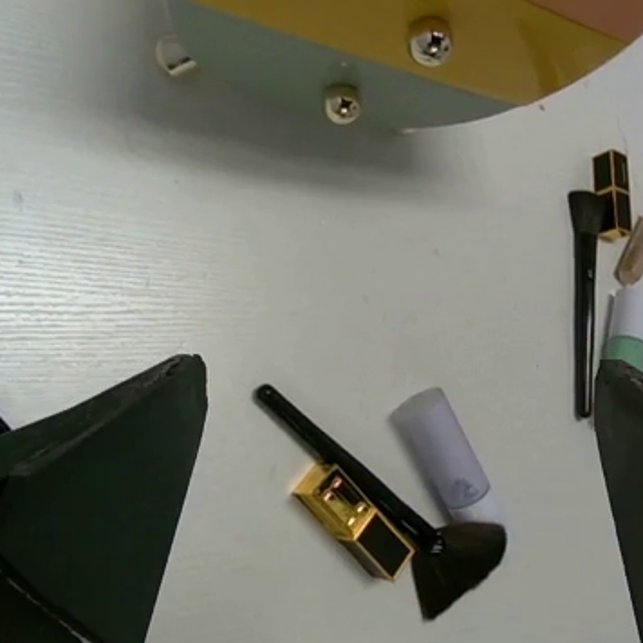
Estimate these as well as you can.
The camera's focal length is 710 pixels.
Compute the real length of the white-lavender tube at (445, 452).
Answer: 3.4 inches.
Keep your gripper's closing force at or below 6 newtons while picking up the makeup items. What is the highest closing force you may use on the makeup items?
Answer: 6 newtons
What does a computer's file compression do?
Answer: It encodes data more compactly so that files take up less storage space.
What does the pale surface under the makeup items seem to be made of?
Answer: It seems to be made of painted wood with a visible grain.
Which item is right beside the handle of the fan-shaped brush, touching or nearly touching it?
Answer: The black and gold case
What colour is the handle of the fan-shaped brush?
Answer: The handle of the fan-shaped brush is black.
